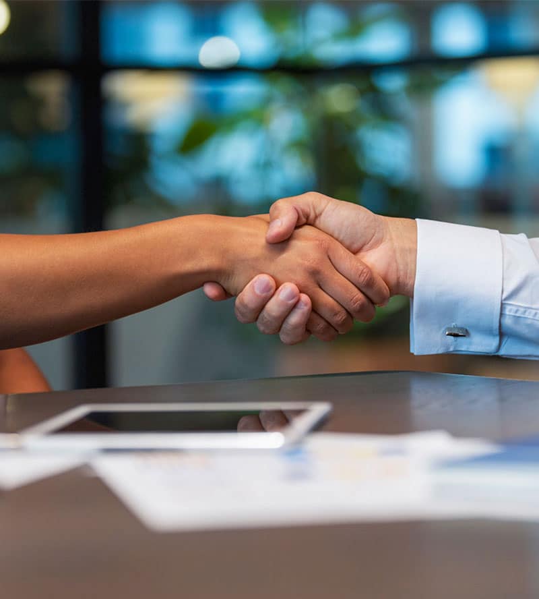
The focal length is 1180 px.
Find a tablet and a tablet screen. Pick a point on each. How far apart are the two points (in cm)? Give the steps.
Tablet: at (178, 426), depth ≈ 77.2 cm
Tablet screen: at (180, 420), depth ≈ 79.2 cm
Difference across the image ≈ 0.2 cm
Depth difference = 79.2 - 77.2 = 2.0 cm
Distance = √(difference across the image² + depth difference²) = √(0.2² + 2.0²) = 2.0 cm
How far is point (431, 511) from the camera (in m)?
0.629
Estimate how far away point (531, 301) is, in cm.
118.6
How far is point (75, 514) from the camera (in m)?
0.639
